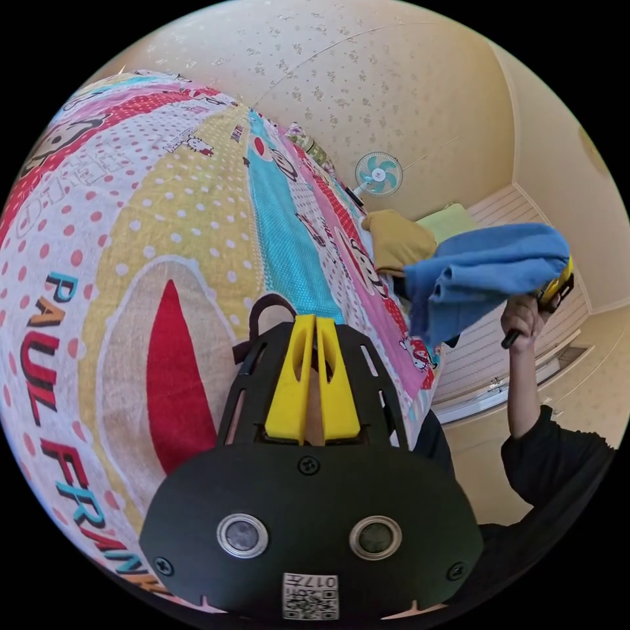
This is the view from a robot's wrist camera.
Prompt: Estimate depth: the surface at 186,391. In m, please.
Response: 0.079

Prompt: Does the surface at 210,207 fall at a range of less than 0.1 m from the camera?
Response: no

Prompt: Work out how far the surface at 220,357 is from the camera's viewpoint. In m, please.
Response: 0.103

Prompt: Need depth of the surface at 234,309 from the camera. In m, please.
Response: 0.124

Prompt: For my depth test, please say which of the surface at 300,291 and the surface at 339,188 is the farther object.
Response: surface at 339,188

Prompt: What distance is the surface at 269,308 from the camera at (m)?
Response: 0.152

